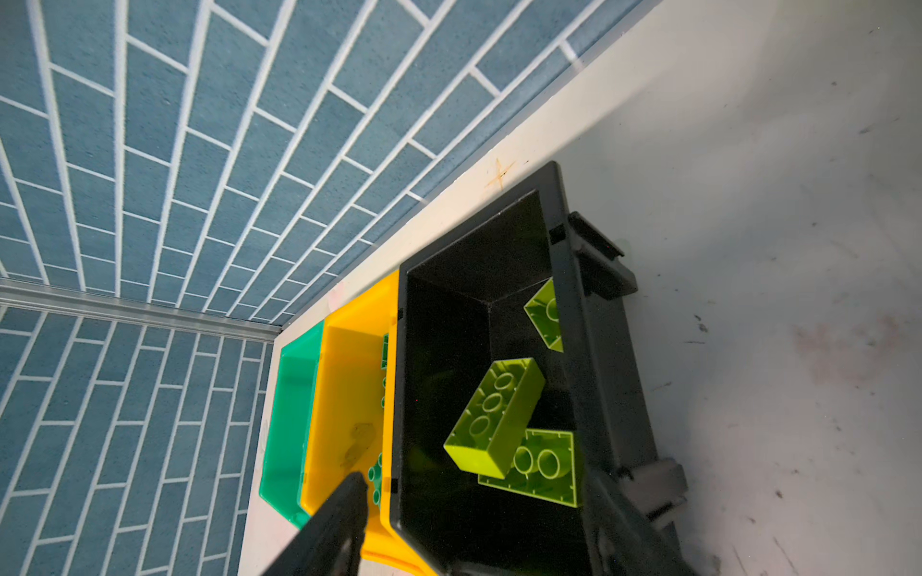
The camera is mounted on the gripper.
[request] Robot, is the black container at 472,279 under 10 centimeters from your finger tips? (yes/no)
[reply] no
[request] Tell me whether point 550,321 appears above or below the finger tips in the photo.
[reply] above
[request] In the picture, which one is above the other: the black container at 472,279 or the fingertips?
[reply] the black container at 472,279
